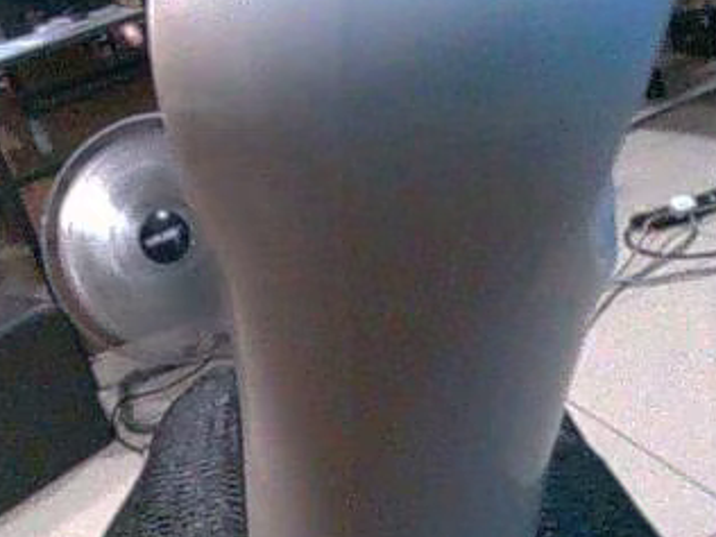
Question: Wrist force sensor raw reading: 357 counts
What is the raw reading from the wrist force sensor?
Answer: The wrist force sensor's raw reading is 357 counts.

Question: Tell me how far into the scene point 338,26 sits, measured from the camera. Use millimeters.
Answer: about 59 millimeters

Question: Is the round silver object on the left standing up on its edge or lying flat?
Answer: Standing up on its edge

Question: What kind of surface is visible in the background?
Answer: There is a pale, light-coloured floor with dark cables lying on it.

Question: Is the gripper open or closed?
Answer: Can't tell from this view

